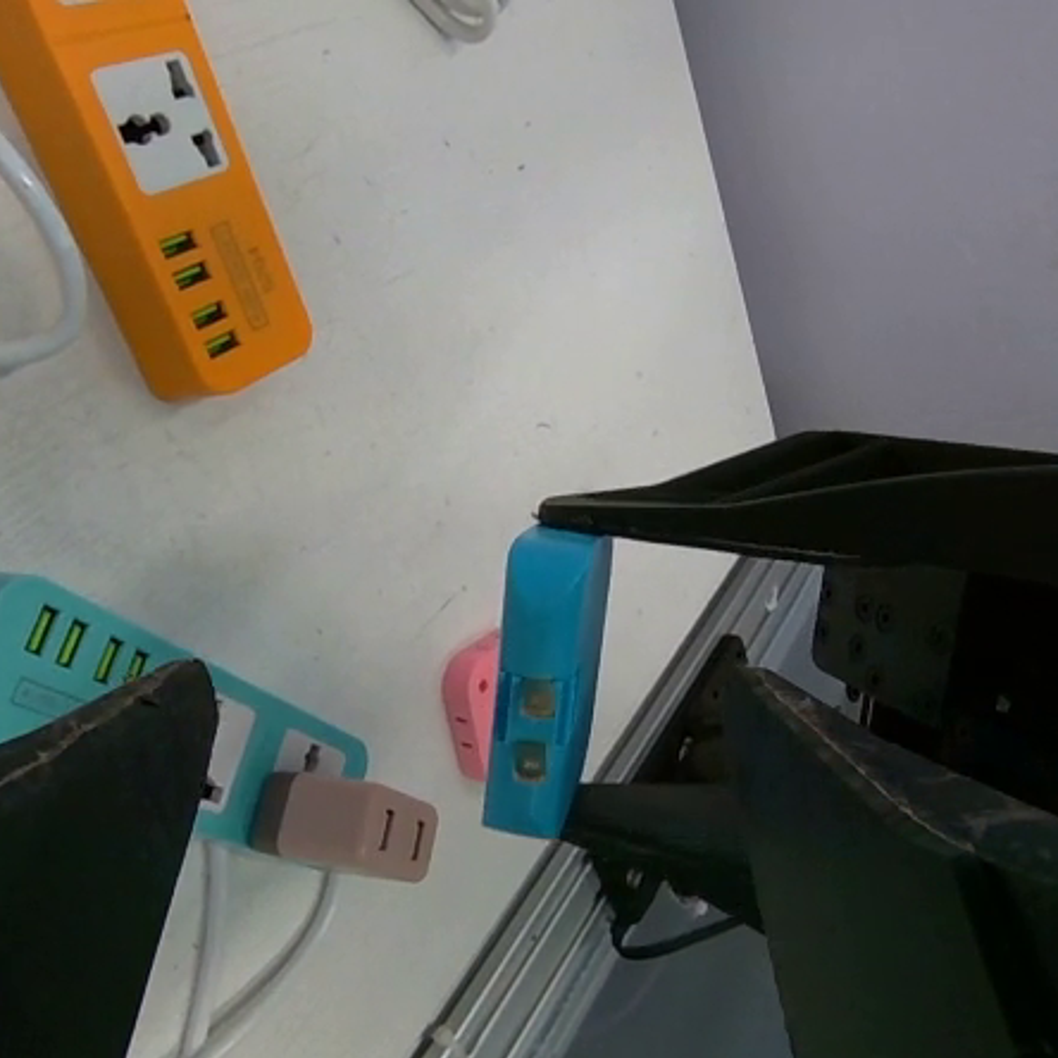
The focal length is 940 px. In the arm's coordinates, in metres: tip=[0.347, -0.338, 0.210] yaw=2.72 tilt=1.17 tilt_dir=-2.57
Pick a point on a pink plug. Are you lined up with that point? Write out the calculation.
Pink plug: at (473, 668)
Spot straight below the gripper: (42, 642)
Gap right in the image ~ 0.205 m
Gap up in the image ~ -0.024 m
Image right, in the arm's axes = (cos(yaw), sin(yaw)) = (cos(2.72), sin(2.72)) = (-0.912, 0.409)
Image up, in the arm's axes = (-sin(yaw), cos(yaw)) = (-0.409, -0.912)
Move = gap right * image right + gap up * image up = 0.205 * (-0.912, 0.409) + (-0.024) * (-0.409, -0.912) = (-0.177, 0.106) m
New position = tip + move = (0.347, -0.338) + (-0.177, 0.106) = (0.170, -0.232) m
Distance to move = sqrt((-0.177)**2 + 0.106**2) = 0.206 m
Lined up (within 0.02 m)? 0.206 >= 0.02, so no
